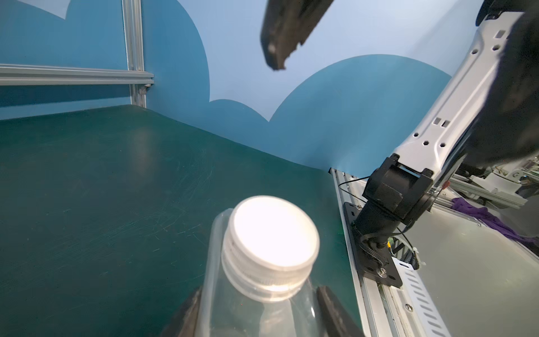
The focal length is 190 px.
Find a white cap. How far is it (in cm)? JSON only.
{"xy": [272, 240], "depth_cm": 7.0}
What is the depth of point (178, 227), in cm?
26.4
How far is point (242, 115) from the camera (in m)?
0.586
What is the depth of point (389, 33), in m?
0.432
